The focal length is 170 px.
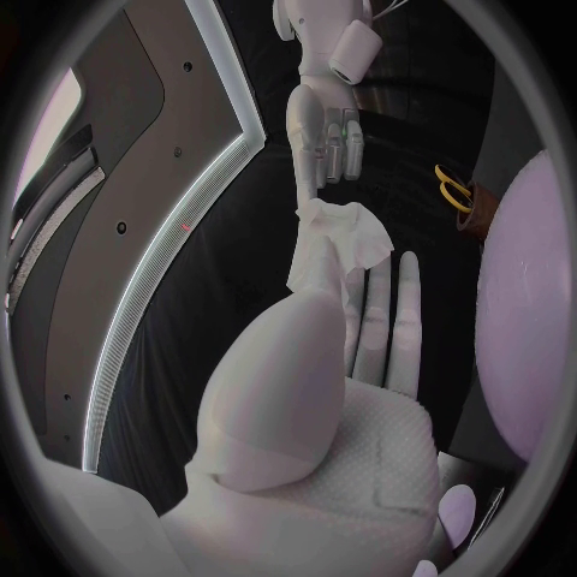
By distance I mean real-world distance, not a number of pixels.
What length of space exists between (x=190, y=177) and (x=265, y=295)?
3.294 ft

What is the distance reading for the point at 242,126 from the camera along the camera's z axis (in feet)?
3.439

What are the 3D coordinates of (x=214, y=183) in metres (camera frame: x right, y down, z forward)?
(-0.604, -0.677, 1.106)

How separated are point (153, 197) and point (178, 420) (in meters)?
1.193

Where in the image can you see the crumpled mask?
(338, 247)

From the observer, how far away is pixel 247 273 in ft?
2.589

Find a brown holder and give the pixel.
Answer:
(476,219)

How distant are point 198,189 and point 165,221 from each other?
33.3 cm

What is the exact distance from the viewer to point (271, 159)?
1108 mm

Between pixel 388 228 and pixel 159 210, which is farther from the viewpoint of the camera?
pixel 159 210

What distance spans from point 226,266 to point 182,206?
0.650 metres

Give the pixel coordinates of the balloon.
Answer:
(530, 311)

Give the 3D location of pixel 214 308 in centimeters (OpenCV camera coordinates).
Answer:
(-39.3, 7.6, 78.6)

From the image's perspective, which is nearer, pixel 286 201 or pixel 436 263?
pixel 436 263

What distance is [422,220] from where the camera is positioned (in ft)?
1.838

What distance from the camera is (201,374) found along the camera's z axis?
67.9cm

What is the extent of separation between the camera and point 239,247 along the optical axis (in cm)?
87.1

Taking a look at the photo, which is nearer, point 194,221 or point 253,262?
point 253,262

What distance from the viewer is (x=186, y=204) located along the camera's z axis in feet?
3.396

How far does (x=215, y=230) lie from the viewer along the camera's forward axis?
1.010 meters
